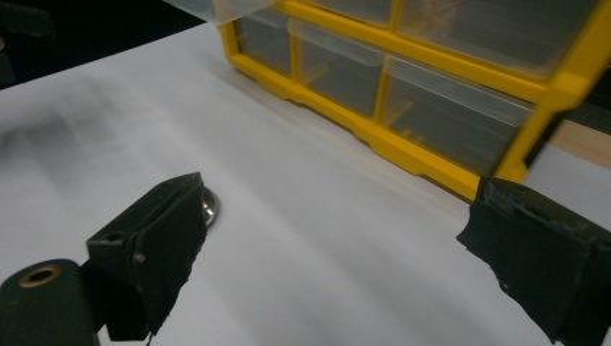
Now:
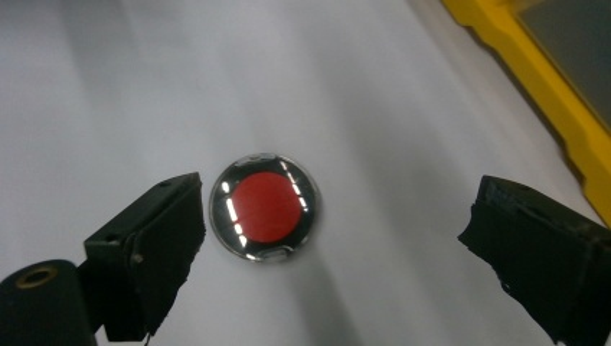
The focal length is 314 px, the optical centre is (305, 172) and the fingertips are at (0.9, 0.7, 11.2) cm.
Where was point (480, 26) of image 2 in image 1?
[291, 96]
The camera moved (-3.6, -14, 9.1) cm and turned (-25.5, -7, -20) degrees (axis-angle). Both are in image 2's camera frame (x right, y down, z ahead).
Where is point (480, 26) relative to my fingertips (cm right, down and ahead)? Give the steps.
In image 1: (291, 96)
Lens distortion: small
With the camera's turn undone = (291, 96) rotated by (25.5, 7, 20) degrees = (393, -74)
Shift in y = -74 - 26 = -100 px
Pixels from centre = -74 - 172 = -246 px
Depth = (focal length × move down - pixels from centre × move ahead) / shift = (314 × (-14) - (-246) × 9.1) / (-100) = (-4396 - (-2238.6)) / (-100) = -2157.4 / (-100) = 21.6 cm
Right of the camera ≈ 12.2 cm
Down from the camera ≈ -10.1 cm
From the fingertips = (right, down, depth) - fingertips = (12.2, -10.1, 21.6) - (0.9, 0.7, 11.2) = (11.3, -10.8, 10.4) cm
Between the fingers? no
